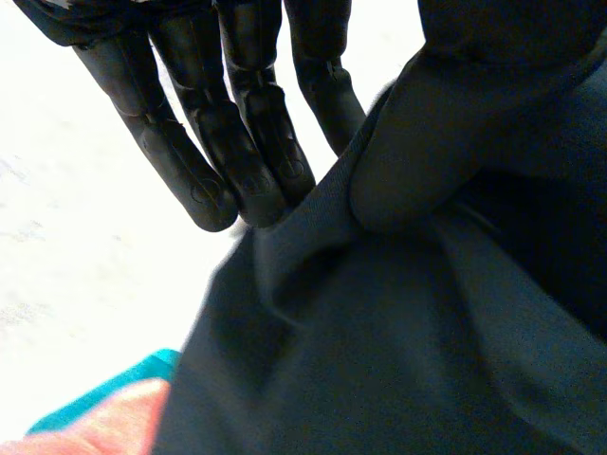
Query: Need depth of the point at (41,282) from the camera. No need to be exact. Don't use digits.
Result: Fifty-one centimetres.
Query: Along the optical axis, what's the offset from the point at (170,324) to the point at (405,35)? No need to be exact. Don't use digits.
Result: Twenty-two centimetres.
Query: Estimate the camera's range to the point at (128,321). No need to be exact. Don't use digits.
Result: Fifty-seven centimetres.
